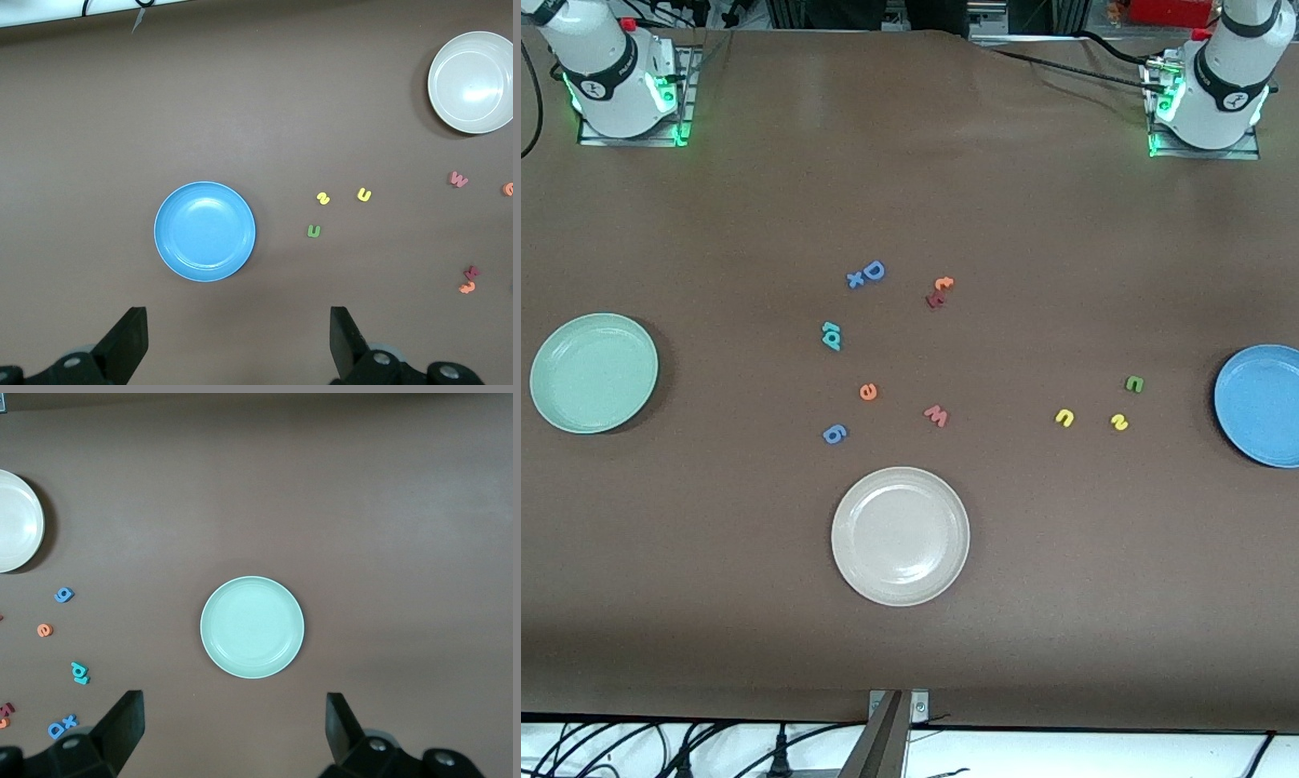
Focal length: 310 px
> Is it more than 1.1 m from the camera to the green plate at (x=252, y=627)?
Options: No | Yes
No
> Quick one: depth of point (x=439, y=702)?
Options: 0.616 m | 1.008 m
0.616 m
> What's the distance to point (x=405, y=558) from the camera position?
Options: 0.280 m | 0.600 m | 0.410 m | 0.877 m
0.600 m
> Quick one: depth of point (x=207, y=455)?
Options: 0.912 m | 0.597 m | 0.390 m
0.597 m
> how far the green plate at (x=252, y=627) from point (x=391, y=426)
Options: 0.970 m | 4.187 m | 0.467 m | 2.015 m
0.467 m
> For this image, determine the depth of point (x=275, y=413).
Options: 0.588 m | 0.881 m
0.588 m
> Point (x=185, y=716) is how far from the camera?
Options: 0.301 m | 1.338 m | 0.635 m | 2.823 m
0.635 m
